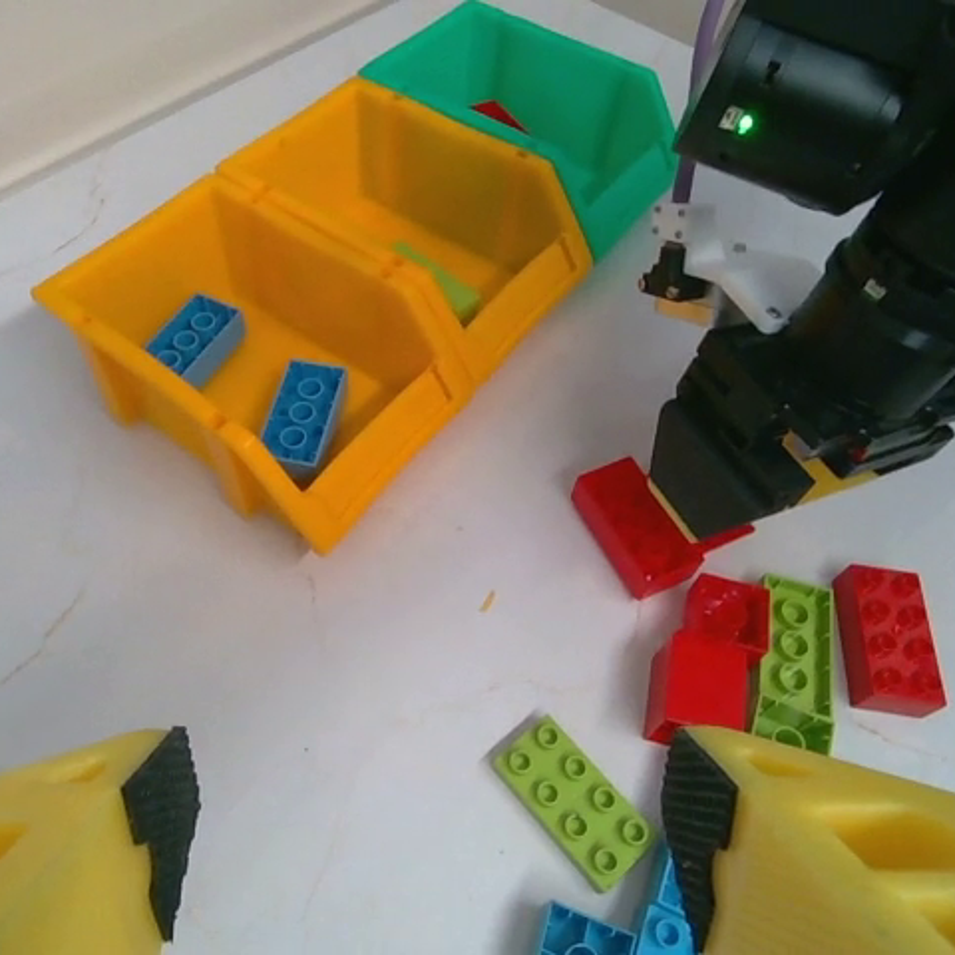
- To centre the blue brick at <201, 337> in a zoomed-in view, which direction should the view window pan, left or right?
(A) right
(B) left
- (B) left
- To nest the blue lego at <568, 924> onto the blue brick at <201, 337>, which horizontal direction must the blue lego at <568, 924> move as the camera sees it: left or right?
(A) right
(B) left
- (B) left
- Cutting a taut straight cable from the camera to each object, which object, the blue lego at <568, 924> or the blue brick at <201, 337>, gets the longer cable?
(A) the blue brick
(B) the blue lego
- (A) the blue brick
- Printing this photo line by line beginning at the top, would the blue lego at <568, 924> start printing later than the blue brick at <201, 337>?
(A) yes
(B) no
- (A) yes
